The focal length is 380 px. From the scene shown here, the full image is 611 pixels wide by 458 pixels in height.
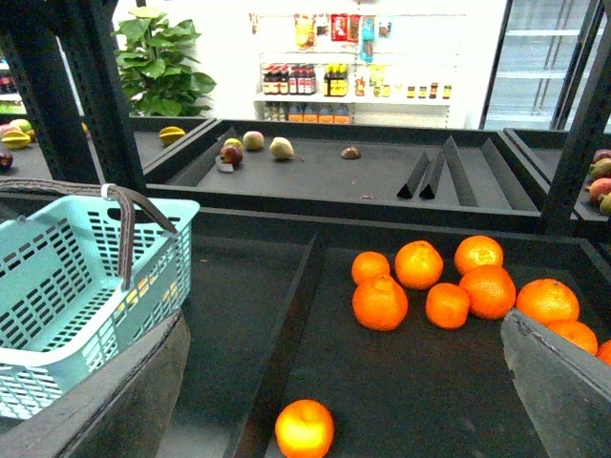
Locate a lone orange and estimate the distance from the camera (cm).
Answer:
(304, 429), 46.0 cm

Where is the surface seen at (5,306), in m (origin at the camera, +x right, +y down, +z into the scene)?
(-0.481, 0.117, 0.602)

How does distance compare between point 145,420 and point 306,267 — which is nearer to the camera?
point 145,420

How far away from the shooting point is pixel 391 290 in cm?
65.3

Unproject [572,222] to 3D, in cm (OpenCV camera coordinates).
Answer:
(58.4, -2.4, 82.7)

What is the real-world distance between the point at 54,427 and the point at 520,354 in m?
0.097

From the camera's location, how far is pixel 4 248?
600 millimetres

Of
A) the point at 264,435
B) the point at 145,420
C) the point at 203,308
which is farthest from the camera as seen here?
the point at 203,308

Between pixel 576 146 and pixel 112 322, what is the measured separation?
2.798 feet

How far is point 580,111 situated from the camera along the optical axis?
0.707m

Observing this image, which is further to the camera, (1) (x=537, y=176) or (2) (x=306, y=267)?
(1) (x=537, y=176)

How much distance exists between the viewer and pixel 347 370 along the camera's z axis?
608 mm

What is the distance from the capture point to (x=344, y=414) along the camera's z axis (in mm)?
541

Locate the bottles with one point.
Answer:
(306,80)

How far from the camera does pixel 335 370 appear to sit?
60.9cm

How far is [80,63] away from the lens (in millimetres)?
785

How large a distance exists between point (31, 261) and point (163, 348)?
28.20 inches

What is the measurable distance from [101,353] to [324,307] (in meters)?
0.399

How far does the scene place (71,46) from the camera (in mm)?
775
